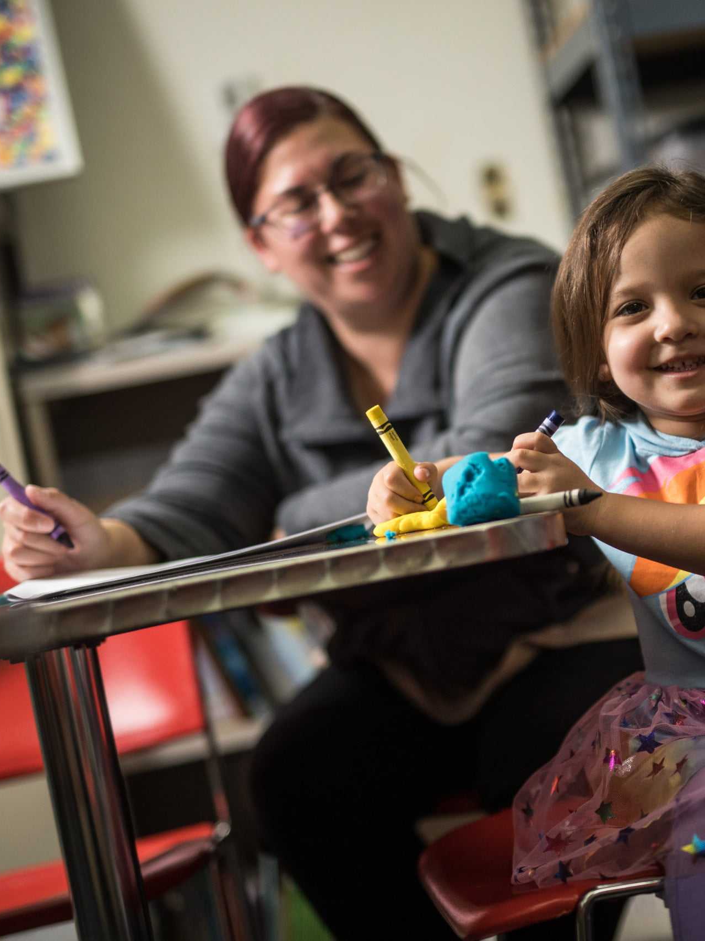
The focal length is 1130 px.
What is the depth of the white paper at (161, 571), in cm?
85.0
